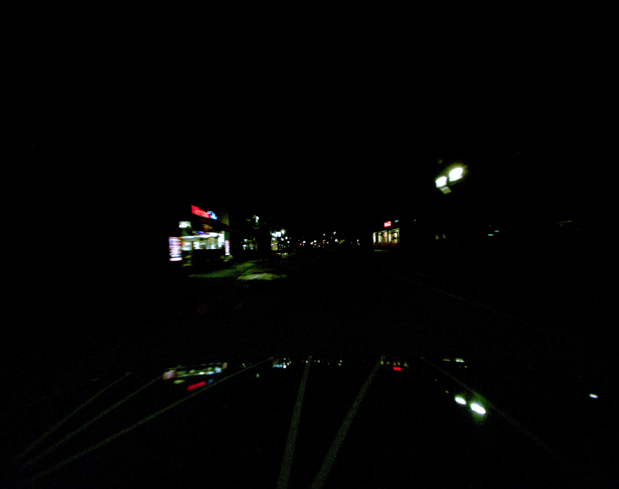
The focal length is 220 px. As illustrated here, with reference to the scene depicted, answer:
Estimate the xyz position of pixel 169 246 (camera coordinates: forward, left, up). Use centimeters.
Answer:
(1109, 720, 2)

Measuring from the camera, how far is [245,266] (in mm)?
17497

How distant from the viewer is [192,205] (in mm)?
13368

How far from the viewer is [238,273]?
13.2 metres

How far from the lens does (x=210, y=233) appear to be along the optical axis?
1570 cm

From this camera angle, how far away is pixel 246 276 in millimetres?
11904

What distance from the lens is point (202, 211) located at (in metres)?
14.6

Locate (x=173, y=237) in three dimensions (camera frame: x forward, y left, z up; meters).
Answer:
(11.45, 7.22, 0.50)

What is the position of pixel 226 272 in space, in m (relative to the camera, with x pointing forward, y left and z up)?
(13.92, 5.38, -1.65)

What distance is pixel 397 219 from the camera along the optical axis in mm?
14995

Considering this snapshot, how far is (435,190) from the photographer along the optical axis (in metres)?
22.8

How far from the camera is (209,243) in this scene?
18.5 m

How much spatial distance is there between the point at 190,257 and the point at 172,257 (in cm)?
195

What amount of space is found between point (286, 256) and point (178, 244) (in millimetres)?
13952
